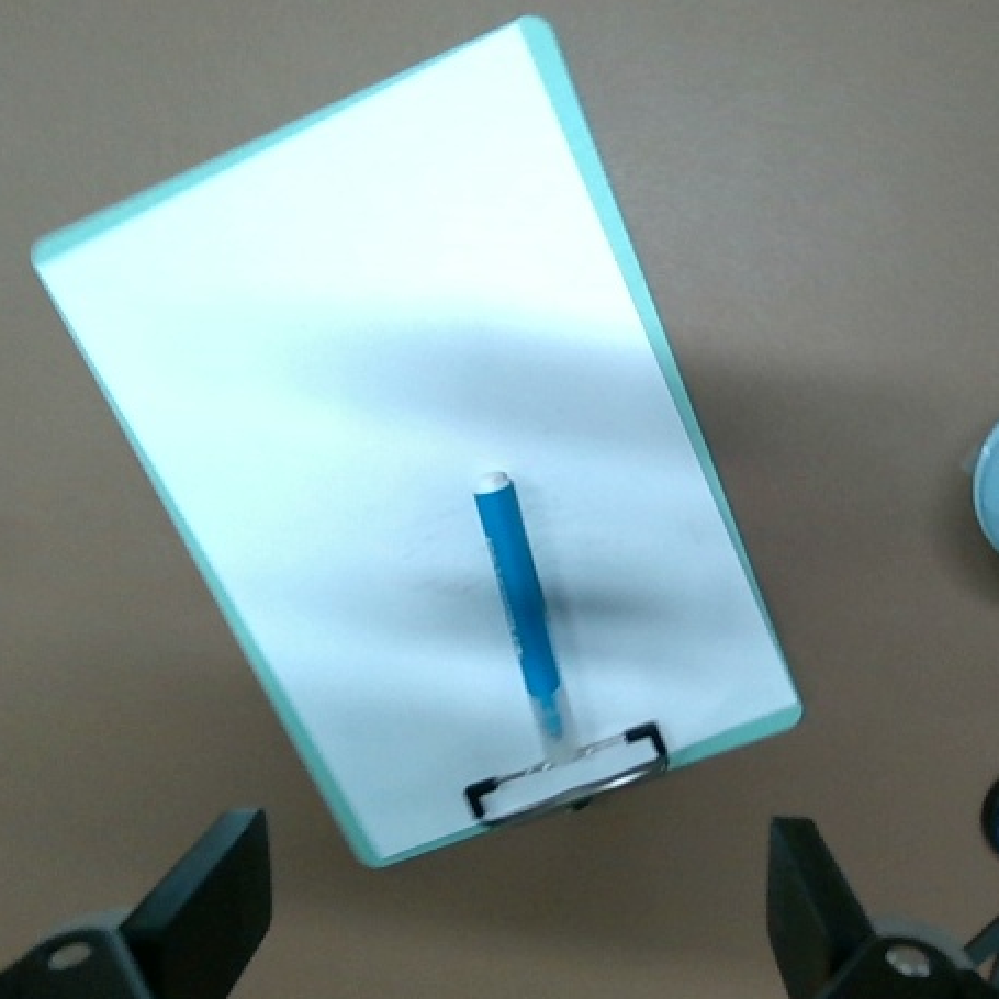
**Question:** Robot, how far forward along the gripper's pointing direction is the clipboard seen at (380, 306) from your fingertips (millimetres)? No need to be exact.
**Answer:** It's 190 millimetres.

**Question:** vertical gripper-frame offset to the blue marker seen at (497, 501) (millimetres)? No need to be exact.
**Answer:** Jog 49 millimetres up.

**Question:** How far must the arm move sideways so the gripper is aligned with the clipboard seen at (380, 306) (millimetres)? No need to be exact.
**Answer:** That's 68 millimetres left.

**Question:** Where does the blue marker seen at (497, 501) sit laterally compared with the fingertips (millimetres)? No need to be exact.
**Answer:** From here, 22 millimetres left.

**Question:** What's the camera's distance to the blue marker seen at (497, 501) (millimetres)? No need to be exact.
**Answer:** 345 millimetres or so.

